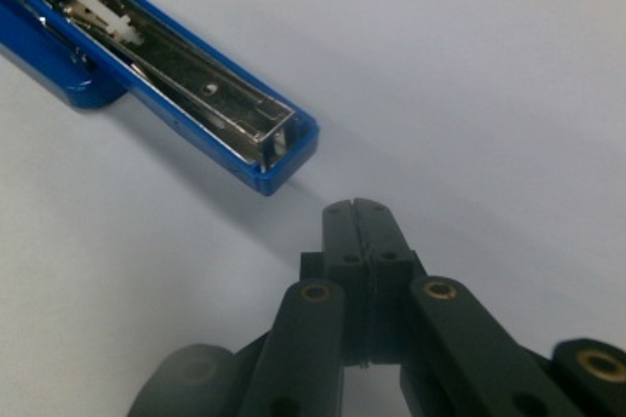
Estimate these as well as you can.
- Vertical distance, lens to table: 0.120 metres
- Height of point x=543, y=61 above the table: 0.000 metres
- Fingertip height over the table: 0.015 metres
